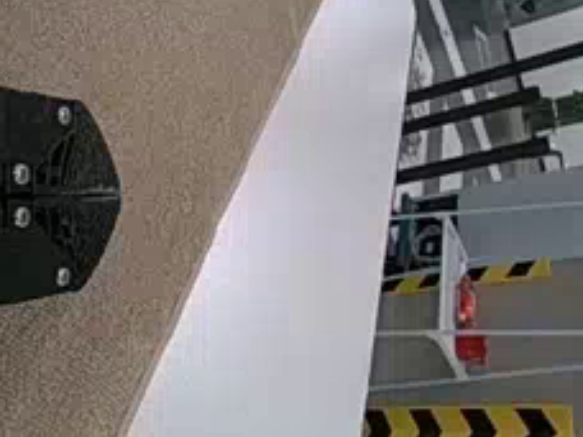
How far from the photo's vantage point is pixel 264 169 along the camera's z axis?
36.7 centimetres

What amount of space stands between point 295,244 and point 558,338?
6.240 ft

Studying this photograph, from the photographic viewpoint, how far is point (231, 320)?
0.31 m

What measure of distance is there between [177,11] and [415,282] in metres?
2.29

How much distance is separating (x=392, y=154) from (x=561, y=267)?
1.86 m

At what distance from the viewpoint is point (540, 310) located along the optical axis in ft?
6.86

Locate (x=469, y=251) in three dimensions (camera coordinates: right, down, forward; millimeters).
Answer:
(778, 144, 2420)

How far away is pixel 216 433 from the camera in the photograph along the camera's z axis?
282 millimetres

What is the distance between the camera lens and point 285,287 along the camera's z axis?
36.2 cm

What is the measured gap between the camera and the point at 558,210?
231.9 cm

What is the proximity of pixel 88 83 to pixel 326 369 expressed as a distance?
24.8 centimetres

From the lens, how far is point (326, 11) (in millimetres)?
508

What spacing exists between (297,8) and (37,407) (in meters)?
0.34

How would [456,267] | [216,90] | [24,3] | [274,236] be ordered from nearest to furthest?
[24,3], [216,90], [274,236], [456,267]

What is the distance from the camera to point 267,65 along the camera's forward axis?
1.203ft

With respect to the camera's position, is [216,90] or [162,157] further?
[216,90]

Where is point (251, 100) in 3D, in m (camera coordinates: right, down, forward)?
(-0.025, -0.073, 0.344)

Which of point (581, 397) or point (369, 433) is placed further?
point (369, 433)

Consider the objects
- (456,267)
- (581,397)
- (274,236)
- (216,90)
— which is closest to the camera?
(216,90)

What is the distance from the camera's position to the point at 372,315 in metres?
0.47

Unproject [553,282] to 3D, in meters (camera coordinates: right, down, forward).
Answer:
(1.019, 0.248, 2.141)

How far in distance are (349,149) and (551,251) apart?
2.02 metres

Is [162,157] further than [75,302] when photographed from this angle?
Yes
